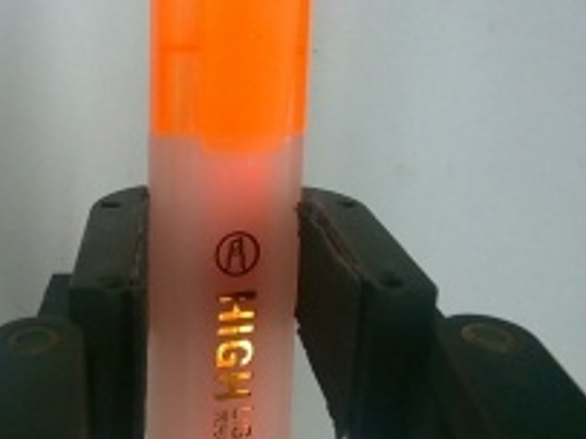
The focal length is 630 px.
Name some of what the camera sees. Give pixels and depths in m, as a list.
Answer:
- highlighter [229,218]: 0.081 m

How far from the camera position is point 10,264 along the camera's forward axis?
0.480ft

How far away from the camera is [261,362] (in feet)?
0.29

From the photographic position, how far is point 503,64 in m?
0.23

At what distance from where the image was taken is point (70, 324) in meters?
0.07

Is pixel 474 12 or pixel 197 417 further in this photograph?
pixel 474 12

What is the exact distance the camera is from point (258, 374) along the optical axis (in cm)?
8.8

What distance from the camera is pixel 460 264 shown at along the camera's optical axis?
224 millimetres

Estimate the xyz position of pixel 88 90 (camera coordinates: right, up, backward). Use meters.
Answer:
(-0.053, 0.033, -0.155)

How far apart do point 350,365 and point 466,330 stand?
0.044ft

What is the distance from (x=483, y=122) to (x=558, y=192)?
4.3cm

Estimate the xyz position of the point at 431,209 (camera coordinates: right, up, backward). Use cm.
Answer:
(4.4, 0.3, -21.7)

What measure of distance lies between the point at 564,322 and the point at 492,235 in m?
0.05

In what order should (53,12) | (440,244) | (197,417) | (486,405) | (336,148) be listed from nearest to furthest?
(486,405) → (197,417) → (53,12) → (336,148) → (440,244)

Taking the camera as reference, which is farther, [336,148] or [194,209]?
[336,148]

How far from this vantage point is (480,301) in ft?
0.75

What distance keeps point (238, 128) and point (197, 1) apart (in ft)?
0.05

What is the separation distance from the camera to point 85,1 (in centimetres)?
15.4
